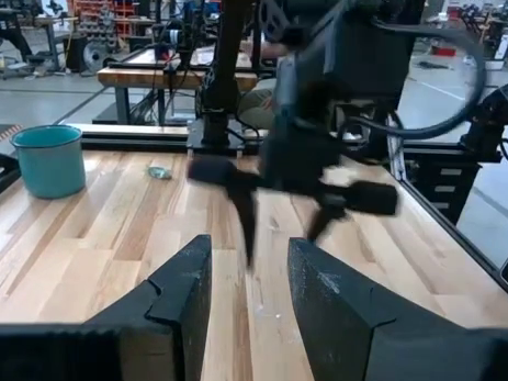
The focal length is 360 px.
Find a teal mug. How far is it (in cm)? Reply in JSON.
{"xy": [59, 163], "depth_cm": 57.2}
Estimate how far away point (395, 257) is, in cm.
48.0
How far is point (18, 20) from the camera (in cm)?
491.8
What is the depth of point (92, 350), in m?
0.04
